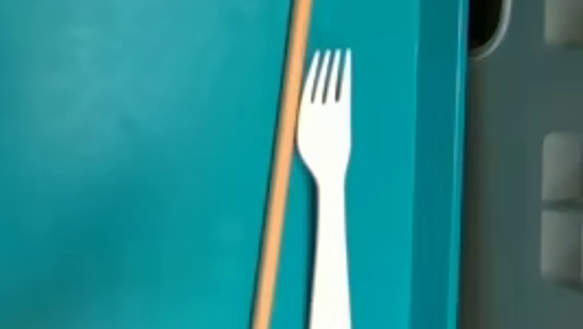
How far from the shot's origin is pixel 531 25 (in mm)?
304

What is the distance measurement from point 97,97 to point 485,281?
0.191 metres

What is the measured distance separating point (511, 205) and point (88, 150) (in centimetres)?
18.1

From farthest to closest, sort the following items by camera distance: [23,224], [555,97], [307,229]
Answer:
[307,229], [555,97], [23,224]

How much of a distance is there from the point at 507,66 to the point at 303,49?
8.7 cm

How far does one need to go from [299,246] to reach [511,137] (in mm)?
102

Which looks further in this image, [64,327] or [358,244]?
[358,244]

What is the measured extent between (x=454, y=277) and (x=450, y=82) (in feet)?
0.292

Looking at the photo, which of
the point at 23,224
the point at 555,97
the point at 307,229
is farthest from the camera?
the point at 307,229

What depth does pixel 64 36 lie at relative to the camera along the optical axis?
269mm

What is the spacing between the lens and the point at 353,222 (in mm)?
330

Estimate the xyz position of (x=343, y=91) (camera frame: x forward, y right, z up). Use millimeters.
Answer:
(314, 21, 32)

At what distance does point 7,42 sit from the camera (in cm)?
26.1

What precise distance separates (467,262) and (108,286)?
166mm

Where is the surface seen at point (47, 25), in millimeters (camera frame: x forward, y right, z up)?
(266, -95, 54)

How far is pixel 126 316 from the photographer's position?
292mm

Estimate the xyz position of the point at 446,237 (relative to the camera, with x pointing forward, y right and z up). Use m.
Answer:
(0.338, 0.069, -0.033)

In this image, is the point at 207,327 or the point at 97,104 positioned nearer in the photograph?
the point at 97,104

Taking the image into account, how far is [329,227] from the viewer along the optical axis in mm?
317

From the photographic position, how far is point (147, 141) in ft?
0.943

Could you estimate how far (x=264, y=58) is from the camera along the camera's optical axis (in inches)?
11.95

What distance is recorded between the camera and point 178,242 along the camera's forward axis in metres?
0.297

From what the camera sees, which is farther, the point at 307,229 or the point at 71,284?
the point at 307,229
